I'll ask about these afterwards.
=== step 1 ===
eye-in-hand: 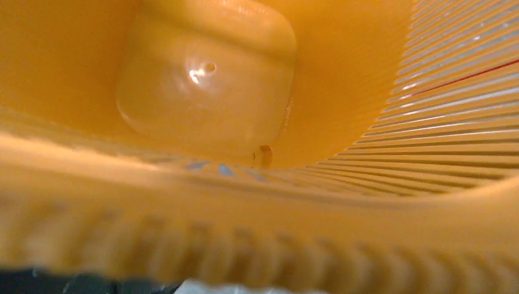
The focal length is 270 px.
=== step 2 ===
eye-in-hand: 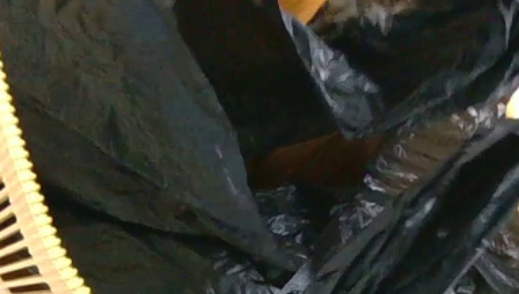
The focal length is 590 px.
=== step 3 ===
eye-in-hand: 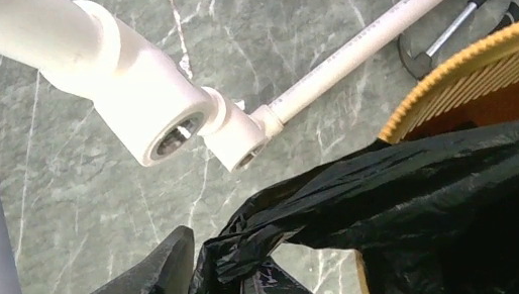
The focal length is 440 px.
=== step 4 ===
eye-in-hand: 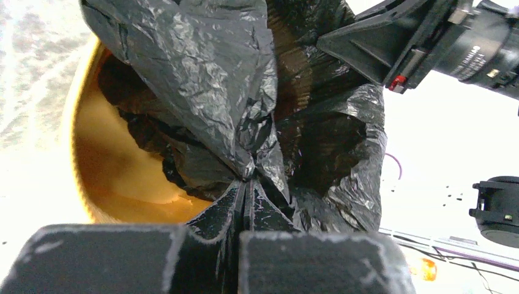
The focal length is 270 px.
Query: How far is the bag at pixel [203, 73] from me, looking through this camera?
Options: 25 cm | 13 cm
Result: 13 cm
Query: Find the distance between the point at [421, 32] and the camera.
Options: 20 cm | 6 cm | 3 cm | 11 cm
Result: 20 cm
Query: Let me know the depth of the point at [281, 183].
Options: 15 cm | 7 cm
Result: 15 cm
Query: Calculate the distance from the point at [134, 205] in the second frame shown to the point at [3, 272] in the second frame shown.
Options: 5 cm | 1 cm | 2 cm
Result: 5 cm
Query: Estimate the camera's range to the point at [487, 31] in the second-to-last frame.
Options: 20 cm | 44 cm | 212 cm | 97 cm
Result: 44 cm
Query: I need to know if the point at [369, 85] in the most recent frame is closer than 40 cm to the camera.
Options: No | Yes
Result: Yes
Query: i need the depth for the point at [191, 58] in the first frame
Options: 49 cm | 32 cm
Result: 32 cm
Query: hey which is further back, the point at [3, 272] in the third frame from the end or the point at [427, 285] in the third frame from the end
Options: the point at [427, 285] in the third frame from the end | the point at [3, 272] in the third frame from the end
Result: the point at [3, 272] in the third frame from the end
